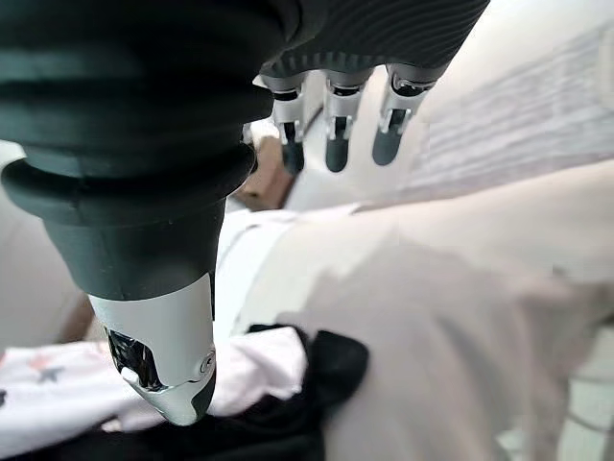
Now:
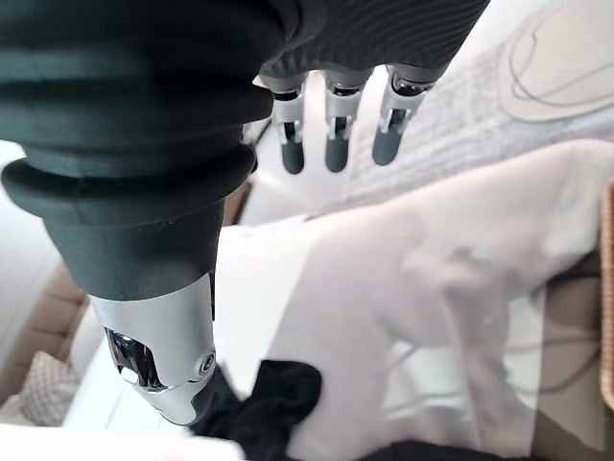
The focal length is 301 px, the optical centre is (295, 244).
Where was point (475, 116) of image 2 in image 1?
[563, 107]
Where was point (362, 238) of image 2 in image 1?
[428, 234]
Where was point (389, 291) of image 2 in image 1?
[454, 293]
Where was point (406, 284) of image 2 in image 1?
[475, 288]
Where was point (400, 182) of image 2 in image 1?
[466, 176]
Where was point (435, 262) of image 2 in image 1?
[511, 268]
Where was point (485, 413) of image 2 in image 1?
[547, 435]
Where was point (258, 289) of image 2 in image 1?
[308, 275]
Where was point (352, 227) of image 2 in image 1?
[417, 220]
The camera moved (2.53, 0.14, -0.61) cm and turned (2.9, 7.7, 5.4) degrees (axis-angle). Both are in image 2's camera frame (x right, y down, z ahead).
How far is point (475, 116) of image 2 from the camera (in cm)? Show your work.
Same point in image 1: (563, 107)
Lens distortion: small
Corrected for the turn = (563, 107) rotated by (-2.9, -7.7, -5.4) degrees = (482, 117)
Disparity in x = 482 - 475 = 7 px, too small to triangulate
Depth ~ 89.6 cm
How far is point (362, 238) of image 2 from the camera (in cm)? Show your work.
Same point in image 1: (428, 234)
Lens distortion: small
Corrected for the turn = (428, 234) rotated by (-2.9, -7.7, -5.4) degrees = (381, 239)
Disparity in x = 381 - 362 = 19 px
Pixels from centre = 381 - 295 = 86 px
Depth = (focal length * move right - pixels from centre * move ahead) / disparity = (301 * 2.53 - 86 * (-0.61)) / 19 = (761.53 - (-52.46)) / 19 = 813.99 / 19 = 42.8 cm
